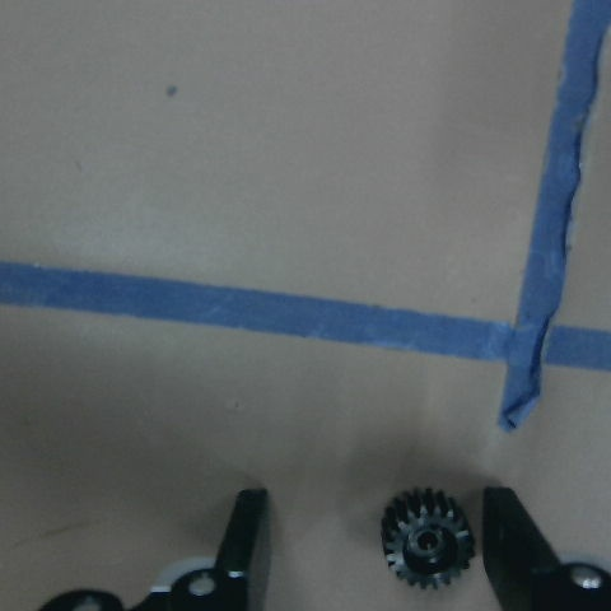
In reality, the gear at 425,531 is 2.2 cm wide.
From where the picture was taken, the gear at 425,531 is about 14.5 cm away.
